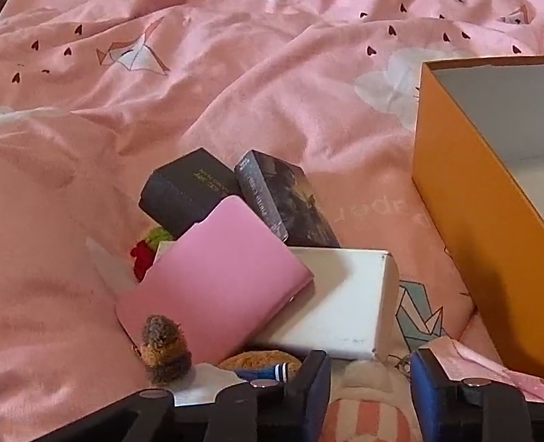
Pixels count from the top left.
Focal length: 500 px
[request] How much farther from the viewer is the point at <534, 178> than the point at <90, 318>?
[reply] 158mm
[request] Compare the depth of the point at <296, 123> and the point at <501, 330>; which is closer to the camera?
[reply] the point at <501, 330>
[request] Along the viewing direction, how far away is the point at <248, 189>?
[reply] 357mm
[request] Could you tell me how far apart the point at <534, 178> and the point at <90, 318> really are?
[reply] 375mm
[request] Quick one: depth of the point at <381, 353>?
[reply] 242mm
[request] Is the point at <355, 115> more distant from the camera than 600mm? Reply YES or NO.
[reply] NO
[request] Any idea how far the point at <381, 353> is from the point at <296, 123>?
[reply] 259mm
